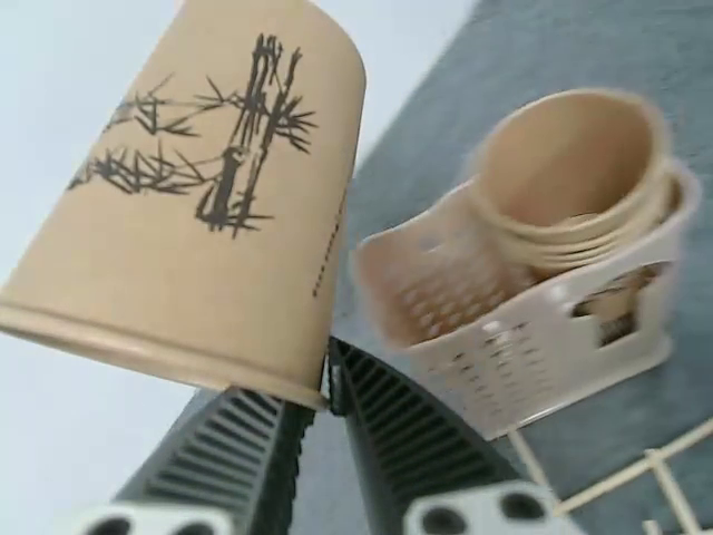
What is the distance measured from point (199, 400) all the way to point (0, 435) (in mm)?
159

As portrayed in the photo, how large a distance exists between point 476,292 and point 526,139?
119mm

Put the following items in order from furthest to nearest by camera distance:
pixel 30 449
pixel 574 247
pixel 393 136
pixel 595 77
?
1. pixel 393 136
2. pixel 595 77
3. pixel 30 449
4. pixel 574 247

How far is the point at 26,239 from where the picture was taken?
0.34 metres

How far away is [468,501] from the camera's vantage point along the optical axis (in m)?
0.07

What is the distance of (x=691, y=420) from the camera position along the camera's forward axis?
300 mm

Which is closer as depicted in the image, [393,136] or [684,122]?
[684,122]

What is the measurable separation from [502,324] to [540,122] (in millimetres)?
95

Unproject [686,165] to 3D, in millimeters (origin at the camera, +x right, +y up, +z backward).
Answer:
(255, 79, -388)

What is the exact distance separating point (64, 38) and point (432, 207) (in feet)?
0.84

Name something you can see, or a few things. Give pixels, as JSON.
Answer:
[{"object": "paper cup", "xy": [199, 191]}]

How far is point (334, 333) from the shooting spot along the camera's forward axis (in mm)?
451

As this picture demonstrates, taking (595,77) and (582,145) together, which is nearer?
(582,145)

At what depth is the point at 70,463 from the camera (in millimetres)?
405

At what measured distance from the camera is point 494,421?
0.32 metres

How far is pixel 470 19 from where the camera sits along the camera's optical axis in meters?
0.61

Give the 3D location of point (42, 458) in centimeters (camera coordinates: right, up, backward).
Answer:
(-24.0, -14.6, -38.8)

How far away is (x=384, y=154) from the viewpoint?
1.791 feet
